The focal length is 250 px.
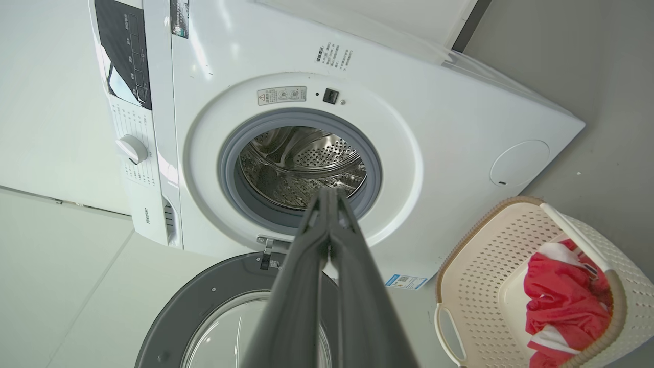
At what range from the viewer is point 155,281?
1010mm

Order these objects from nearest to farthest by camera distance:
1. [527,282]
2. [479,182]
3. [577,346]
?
[577,346] → [527,282] → [479,182]

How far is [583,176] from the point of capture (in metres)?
0.447

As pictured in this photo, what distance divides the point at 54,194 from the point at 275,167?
126.0cm

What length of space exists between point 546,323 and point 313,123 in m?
0.490

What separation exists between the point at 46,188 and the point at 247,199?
4.599 feet

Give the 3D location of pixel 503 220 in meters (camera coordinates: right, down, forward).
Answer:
(0.329, 0.069, 0.458)

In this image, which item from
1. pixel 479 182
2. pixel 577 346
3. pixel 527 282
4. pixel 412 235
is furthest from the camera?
pixel 412 235

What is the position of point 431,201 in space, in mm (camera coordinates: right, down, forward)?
(233, 42, 547)

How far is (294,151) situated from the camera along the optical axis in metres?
0.933

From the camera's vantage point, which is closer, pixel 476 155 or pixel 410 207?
pixel 476 155

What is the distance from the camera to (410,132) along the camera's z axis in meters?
0.444

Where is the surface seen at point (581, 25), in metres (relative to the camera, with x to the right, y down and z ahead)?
(0.544, -0.332, 0.494)

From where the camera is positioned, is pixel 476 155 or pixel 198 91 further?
pixel 476 155

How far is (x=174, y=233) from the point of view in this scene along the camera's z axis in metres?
0.623

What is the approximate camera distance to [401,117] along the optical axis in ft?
1.393

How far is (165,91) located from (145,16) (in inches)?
4.20

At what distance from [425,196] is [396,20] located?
2.105 ft

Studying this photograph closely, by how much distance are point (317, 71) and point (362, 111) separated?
0.350ft

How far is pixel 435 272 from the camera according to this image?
2.404ft

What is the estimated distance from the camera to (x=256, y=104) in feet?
1.410

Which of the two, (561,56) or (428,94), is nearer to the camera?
(428,94)

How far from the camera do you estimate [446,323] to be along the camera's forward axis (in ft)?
1.673
